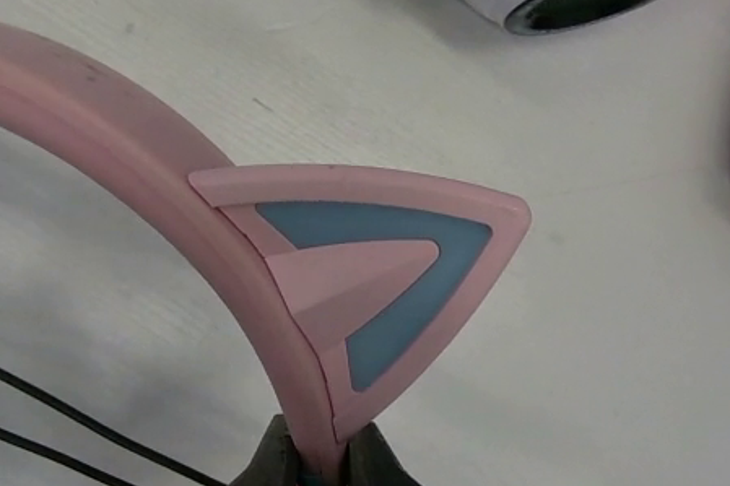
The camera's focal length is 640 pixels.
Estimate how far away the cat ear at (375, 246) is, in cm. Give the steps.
Actual span ≈ 3.5 cm
Opposite edges: (285, 298), (479, 187)
Span in the image = √((479 − 285)² + (298 − 187)²) = 224 px
Distance = focal length × actual span / span in the image = 640 × 3.5 / 224 = 10.0 cm
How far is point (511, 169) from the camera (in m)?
0.294
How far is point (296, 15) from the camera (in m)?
0.271
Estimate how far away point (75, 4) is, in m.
0.260
